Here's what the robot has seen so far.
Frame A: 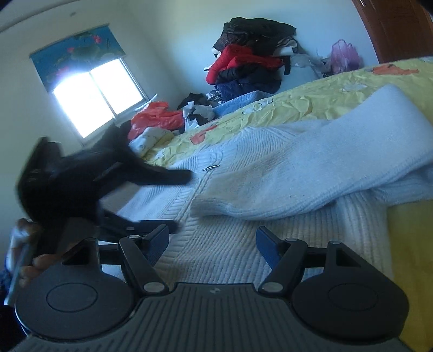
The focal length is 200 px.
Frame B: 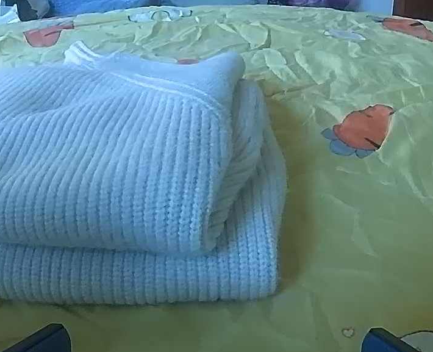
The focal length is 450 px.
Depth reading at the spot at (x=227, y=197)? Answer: around 202 mm
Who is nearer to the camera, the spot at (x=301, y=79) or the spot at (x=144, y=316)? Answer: the spot at (x=144, y=316)
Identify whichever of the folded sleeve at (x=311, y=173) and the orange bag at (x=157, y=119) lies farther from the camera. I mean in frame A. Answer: the orange bag
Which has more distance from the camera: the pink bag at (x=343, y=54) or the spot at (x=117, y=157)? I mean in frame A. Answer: the pink bag at (x=343, y=54)
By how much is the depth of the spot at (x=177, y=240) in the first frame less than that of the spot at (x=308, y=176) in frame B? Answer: 70 mm
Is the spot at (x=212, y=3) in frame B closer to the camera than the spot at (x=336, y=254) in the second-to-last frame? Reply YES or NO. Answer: NO
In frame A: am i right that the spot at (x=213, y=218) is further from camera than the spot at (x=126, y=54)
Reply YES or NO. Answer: NO
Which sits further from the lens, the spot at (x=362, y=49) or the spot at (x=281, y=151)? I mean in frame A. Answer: the spot at (x=362, y=49)
